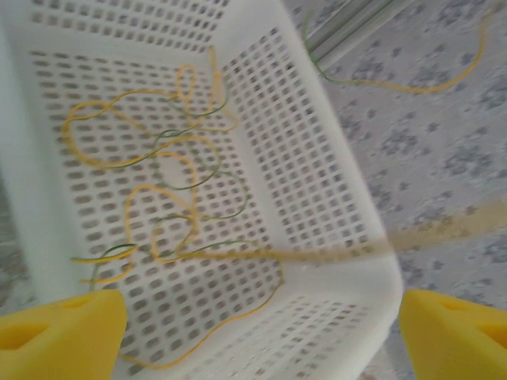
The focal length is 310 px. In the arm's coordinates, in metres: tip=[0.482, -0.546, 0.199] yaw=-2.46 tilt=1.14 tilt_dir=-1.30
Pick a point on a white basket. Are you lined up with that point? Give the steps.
White basket: pixel (71, 51)
Spot straight below the gripper: (97, 341)
Error right in the image ~ -0.080 m
Error up in the image ~ 0.214 m
Image right, in the arm's axes = (cos(yaw), sin(yaw)) = (cos(-2.46), sin(-2.46)) = (-0.777, -0.630)
Image up, in the arm's axes = (-sin(yaw), cos(yaw)) = (0.630, -0.777)
Move = error right * image right + error up * image up = -0.080 * (-0.777, -0.630) + 0.214 * (0.630, -0.777) = (0.197, -0.116) m
Target = tip + move = (0.482, -0.546) + (0.197, -0.116) = (0.679, -0.662) m
Length of the move = sqrt(0.197**2 + (-0.116)**2) = 0.229 m
Lined up (within 0.02 m)? 0.229 >= 0.02, so no
